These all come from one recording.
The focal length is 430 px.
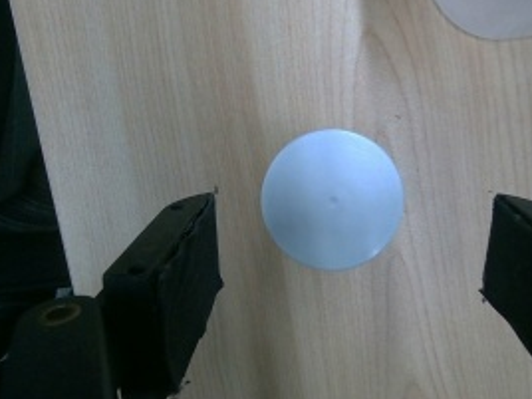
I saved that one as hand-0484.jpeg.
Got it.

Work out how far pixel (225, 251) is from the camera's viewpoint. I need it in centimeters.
17.9 cm
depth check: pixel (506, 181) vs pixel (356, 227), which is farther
pixel (506, 181)
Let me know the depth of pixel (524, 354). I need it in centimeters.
17.5 cm
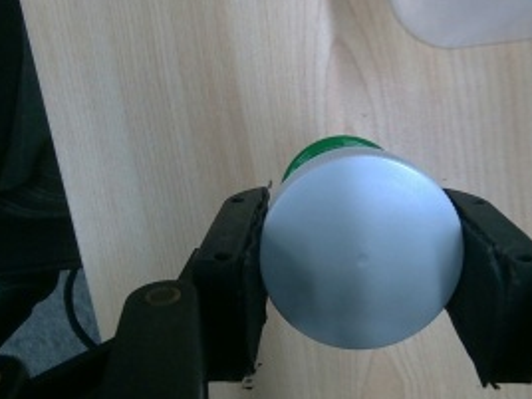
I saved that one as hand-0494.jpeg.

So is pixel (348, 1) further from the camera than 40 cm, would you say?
no
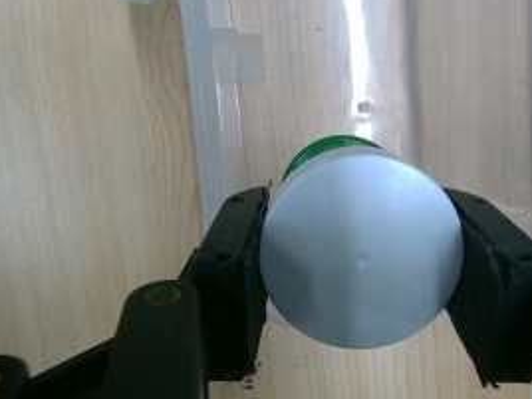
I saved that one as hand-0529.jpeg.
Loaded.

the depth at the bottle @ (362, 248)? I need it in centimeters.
8.3 cm
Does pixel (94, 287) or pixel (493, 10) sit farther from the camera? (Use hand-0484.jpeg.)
pixel (94, 287)
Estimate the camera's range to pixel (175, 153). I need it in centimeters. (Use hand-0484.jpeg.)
17.6 cm
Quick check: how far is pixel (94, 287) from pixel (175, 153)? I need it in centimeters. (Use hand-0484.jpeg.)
6.5 cm
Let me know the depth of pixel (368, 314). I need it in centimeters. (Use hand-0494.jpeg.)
8.6 cm
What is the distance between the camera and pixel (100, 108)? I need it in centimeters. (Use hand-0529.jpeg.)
24.0 cm
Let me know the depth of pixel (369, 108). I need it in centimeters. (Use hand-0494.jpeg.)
19.3 cm
